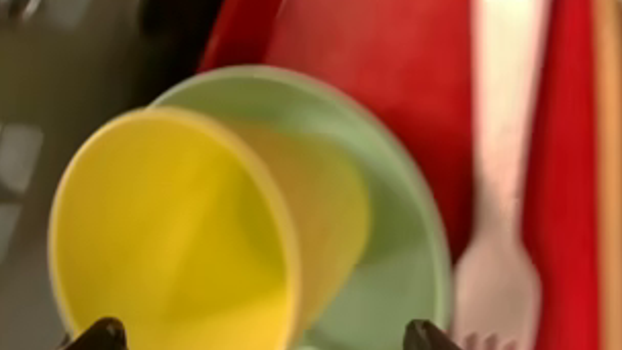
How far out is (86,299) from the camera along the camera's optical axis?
0.185 meters

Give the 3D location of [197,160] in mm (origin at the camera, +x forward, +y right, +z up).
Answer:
(196, -34, 4)

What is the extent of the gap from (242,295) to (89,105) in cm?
9.1

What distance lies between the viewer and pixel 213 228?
0.212 m

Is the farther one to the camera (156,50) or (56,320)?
(56,320)

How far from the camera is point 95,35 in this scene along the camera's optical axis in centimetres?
22.3

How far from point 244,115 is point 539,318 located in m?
0.113

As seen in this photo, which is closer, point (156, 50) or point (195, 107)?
point (195, 107)

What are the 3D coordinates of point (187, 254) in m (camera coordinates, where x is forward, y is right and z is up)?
(0.206, -0.038, -0.024)

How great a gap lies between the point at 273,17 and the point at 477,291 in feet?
0.384

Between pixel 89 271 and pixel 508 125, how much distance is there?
131 mm

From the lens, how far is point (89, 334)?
0.278 feet

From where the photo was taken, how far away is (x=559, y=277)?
8.49 inches

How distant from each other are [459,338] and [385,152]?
6.9cm

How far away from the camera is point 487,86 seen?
0.208m

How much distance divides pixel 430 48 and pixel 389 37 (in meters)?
0.015

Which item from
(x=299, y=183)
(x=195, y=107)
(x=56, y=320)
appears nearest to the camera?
(x=299, y=183)

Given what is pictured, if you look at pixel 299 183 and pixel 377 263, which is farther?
pixel 377 263

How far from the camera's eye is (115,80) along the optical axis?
24.2cm

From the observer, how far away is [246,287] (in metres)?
0.211

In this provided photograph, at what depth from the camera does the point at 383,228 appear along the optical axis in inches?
8.39

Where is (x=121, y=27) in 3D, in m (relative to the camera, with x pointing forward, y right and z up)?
(0.230, -0.068, 0.053)

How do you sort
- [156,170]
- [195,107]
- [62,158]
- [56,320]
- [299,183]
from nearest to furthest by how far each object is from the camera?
[299,183], [156,170], [195,107], [62,158], [56,320]
